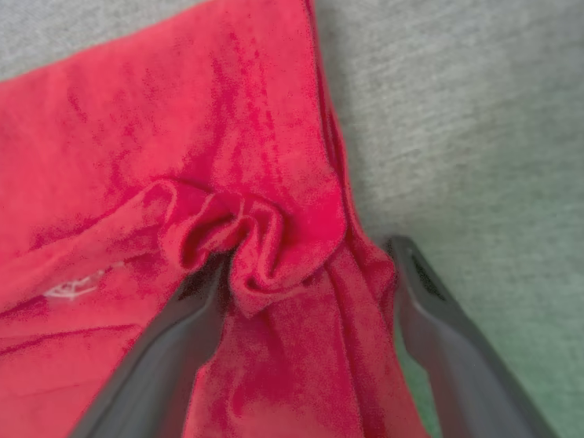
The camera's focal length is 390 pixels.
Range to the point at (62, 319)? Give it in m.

0.110 m

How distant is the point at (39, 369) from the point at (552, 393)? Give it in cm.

13.5 cm

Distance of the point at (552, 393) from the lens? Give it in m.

0.072 m

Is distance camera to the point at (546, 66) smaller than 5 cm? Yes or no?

no

